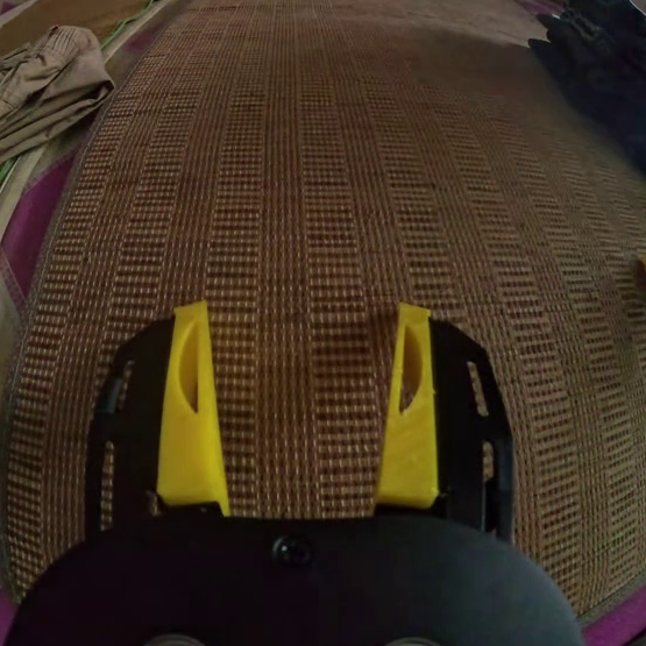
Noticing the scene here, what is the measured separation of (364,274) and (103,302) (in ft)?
0.367

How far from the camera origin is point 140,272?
0.409 feet

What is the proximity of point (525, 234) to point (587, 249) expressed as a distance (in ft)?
0.159

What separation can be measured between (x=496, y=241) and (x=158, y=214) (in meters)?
0.165

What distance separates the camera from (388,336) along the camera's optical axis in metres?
0.125

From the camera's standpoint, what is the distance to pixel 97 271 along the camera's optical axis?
0.124 m

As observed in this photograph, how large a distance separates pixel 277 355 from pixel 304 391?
0.016 m

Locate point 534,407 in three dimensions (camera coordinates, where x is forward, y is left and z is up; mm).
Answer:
(118, -88, -36)

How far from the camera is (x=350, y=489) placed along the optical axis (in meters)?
0.103

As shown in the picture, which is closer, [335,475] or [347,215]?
[335,475]

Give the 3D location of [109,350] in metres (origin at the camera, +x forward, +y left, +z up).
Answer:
(0.113, 0.084, -0.012)

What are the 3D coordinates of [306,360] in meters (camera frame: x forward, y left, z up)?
(0.118, 0.006, -0.013)

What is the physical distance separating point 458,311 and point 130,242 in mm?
148

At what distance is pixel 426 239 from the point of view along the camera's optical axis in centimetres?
14.3

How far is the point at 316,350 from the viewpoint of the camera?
120 mm

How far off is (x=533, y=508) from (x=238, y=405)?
0.122 meters

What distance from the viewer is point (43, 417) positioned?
9.8 cm

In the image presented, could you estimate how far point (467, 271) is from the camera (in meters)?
0.139

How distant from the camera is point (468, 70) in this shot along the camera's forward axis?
22.0 cm
